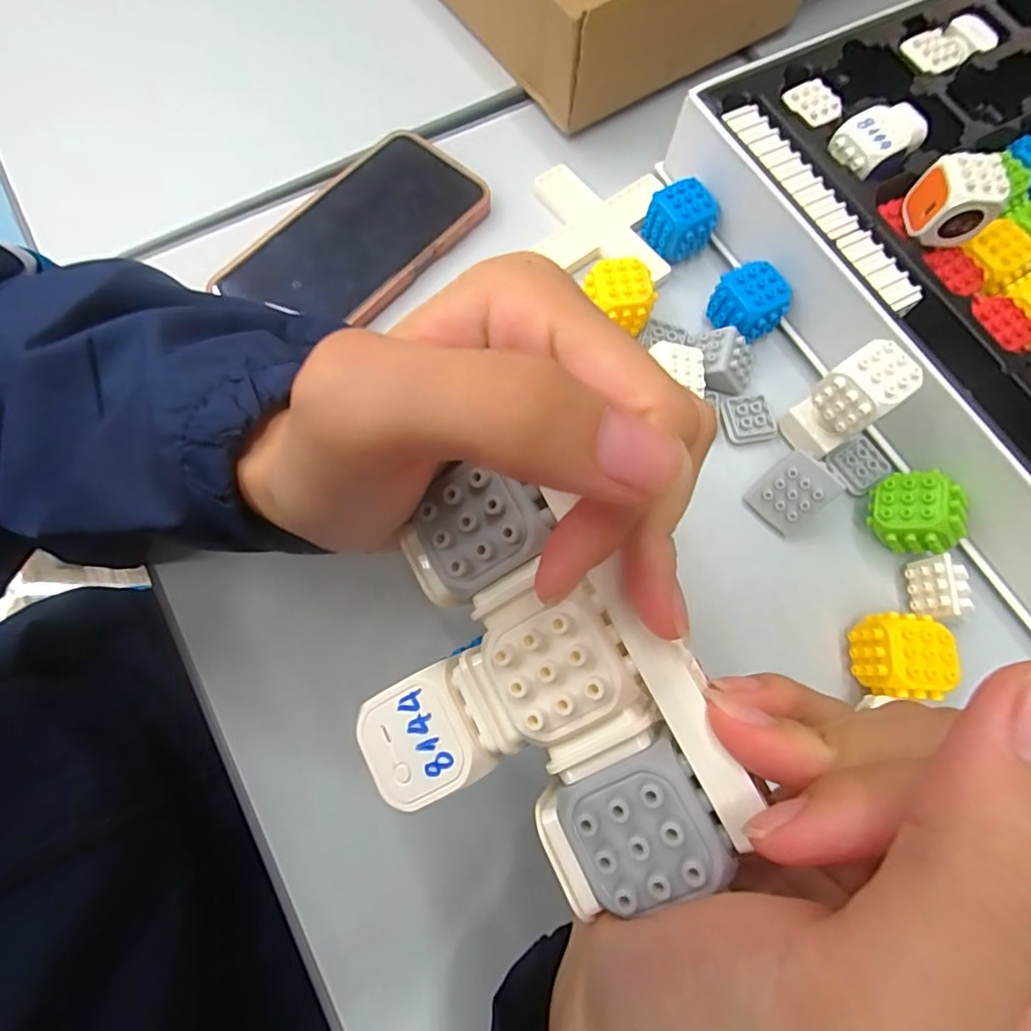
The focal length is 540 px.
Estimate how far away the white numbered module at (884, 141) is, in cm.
29.8
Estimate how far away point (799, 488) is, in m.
0.275
